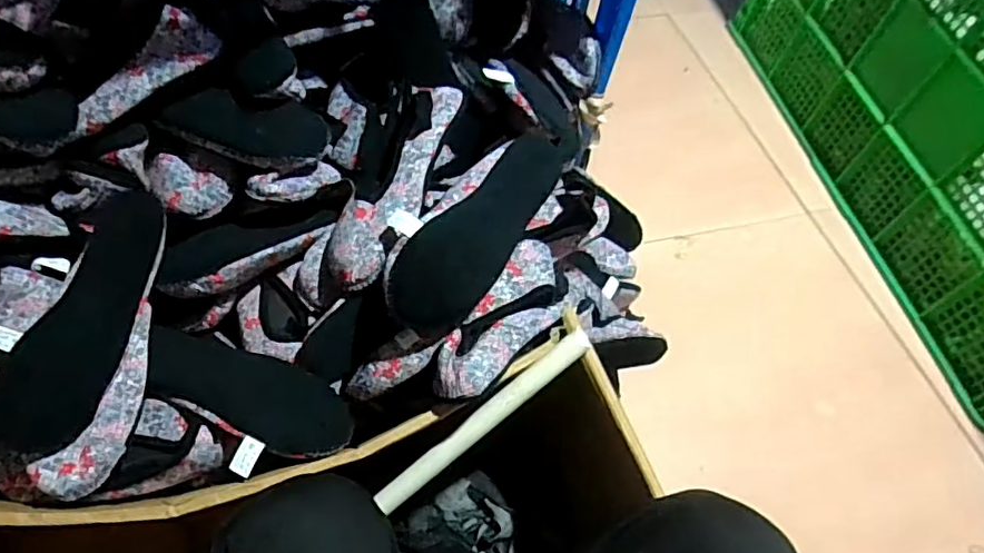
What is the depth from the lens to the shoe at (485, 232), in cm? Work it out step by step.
Opposite edges: (396, 317), (560, 153)
Actual size across the view ~ 23.8 cm
Apparent size = sqrt((560 - 396)**2 + (317 - 153)**2) = 232 px
Focal length ~ 630 px
Distance from the camera = focal length * actual size / apparent size = 630 * 23.8 / 232 = 64.6 cm
